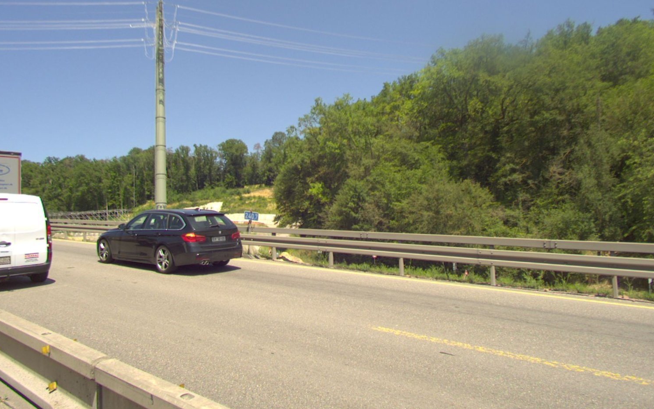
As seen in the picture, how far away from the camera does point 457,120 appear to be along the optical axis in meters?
62.1

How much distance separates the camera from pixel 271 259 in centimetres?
919

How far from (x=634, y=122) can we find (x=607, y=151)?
582cm

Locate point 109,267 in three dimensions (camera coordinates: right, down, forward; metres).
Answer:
(-5.60, 1.57, 10.88)

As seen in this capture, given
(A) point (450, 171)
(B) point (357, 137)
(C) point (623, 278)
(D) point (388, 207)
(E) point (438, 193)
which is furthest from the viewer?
(B) point (357, 137)

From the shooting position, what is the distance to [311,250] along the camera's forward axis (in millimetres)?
11391

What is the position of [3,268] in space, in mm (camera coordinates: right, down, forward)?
(-4833, 930, 6199)

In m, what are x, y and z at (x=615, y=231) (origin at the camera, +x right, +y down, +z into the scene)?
(22.75, 2.07, 36.77)

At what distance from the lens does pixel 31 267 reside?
21.4ft

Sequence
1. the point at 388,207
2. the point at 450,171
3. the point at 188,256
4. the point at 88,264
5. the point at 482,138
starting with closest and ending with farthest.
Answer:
the point at 88,264 < the point at 188,256 < the point at 388,207 < the point at 450,171 < the point at 482,138

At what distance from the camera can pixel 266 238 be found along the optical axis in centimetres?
925

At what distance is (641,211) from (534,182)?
39.6 ft

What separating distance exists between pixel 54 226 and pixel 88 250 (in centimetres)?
71

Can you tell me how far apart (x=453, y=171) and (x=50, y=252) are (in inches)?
2090

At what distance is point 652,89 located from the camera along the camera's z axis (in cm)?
4276

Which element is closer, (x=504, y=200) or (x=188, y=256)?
(x=188, y=256)

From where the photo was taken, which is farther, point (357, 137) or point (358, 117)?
point (357, 137)

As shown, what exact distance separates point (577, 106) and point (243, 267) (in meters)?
48.8

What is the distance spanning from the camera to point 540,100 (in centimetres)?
4714

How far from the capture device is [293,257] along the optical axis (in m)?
13.1

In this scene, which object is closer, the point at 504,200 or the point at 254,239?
the point at 254,239

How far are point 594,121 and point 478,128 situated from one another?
12.3 m

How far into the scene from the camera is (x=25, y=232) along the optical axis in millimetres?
6413
